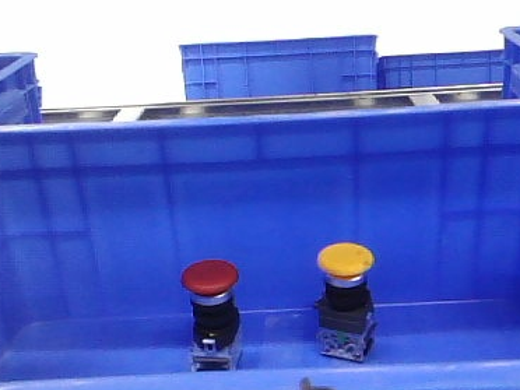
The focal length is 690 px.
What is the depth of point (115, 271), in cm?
53.8
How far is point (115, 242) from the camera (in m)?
0.528
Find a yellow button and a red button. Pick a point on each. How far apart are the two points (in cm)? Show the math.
Yellow button: pixel (347, 262), depth ≈ 46.7 cm
Red button: pixel (211, 281), depth ≈ 45.8 cm
Gap in the image plane ≈ 9.2 cm
Depth gap = 46.7 − 45.8 = 0.9 cm
Total distance = √(gap in the image plane² + depth gap²) = √(9.2² + 0.9²) = 9.2 cm
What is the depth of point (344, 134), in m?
0.495
